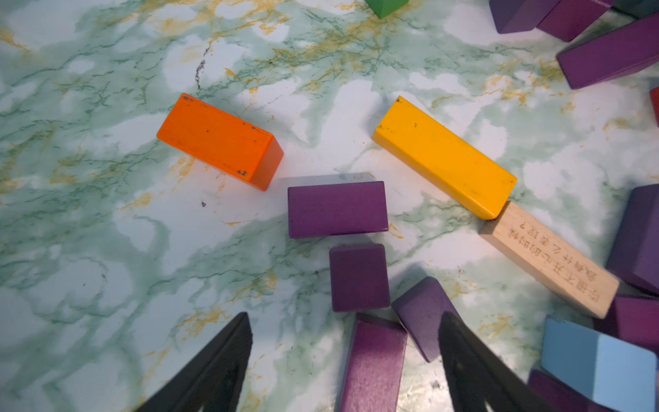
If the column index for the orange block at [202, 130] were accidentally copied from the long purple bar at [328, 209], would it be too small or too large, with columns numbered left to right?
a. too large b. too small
a

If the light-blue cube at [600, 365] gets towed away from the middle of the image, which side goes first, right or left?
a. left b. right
b

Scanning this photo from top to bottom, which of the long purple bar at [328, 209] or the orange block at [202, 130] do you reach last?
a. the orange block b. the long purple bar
b

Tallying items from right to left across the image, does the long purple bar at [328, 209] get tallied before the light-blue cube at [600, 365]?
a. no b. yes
a

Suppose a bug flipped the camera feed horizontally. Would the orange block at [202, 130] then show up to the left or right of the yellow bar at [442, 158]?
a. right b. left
a

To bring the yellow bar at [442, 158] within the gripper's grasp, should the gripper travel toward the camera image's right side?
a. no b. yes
b

